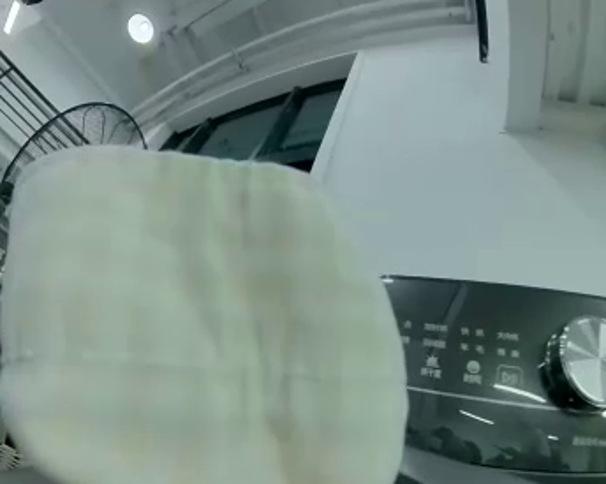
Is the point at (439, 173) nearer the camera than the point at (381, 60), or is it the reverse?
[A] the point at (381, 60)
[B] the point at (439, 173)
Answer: B
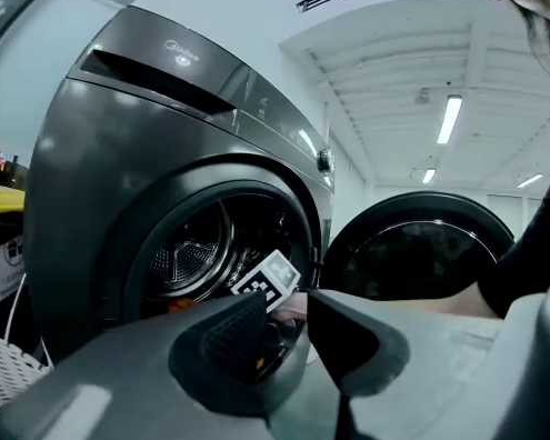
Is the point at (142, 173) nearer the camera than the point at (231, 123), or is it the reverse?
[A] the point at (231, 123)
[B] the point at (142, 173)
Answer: B
